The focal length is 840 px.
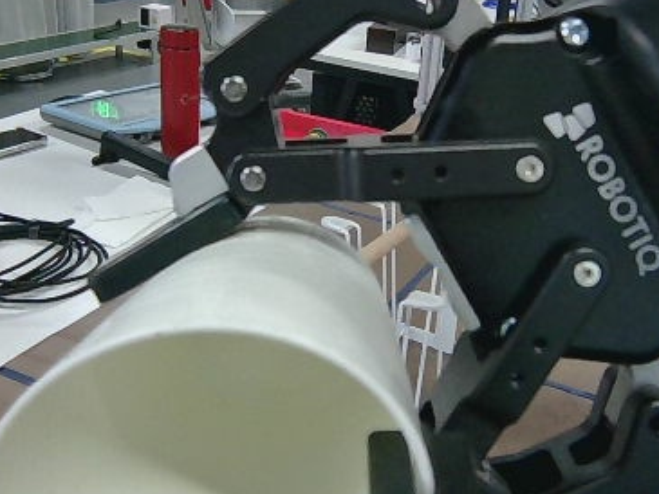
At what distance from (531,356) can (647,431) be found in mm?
34

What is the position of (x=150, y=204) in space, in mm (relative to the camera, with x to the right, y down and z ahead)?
(-260, -63, 1228)

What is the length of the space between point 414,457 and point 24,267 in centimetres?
96.9

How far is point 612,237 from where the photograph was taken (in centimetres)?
17.5

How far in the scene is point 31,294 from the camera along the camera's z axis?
982 millimetres

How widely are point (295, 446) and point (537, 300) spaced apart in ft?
0.226

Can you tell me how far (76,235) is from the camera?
3.655 feet

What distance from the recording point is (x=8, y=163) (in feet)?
4.378

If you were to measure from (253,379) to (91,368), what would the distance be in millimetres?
41

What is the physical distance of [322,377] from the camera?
0.656 ft

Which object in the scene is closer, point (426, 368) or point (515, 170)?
point (515, 170)

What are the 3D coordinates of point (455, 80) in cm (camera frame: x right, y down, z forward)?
(2.6, -3.5, 17.0)

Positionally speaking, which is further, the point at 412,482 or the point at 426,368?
the point at 426,368

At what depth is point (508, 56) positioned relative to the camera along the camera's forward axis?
16.8 cm

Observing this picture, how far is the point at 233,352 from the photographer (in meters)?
0.201

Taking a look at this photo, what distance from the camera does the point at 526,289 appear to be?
0.178 meters

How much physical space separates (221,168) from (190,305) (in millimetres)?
37

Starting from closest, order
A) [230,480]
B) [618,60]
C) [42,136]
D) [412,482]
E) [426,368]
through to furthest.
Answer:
1. [412,482]
2. [618,60]
3. [230,480]
4. [426,368]
5. [42,136]

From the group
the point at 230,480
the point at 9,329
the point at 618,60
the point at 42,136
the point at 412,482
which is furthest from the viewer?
the point at 42,136

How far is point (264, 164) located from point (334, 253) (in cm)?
3.8

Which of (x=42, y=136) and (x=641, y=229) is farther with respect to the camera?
(x=42, y=136)

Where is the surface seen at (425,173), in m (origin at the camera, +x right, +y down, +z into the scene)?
(0.019, -0.015, 0.167)

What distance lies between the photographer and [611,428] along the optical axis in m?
0.196
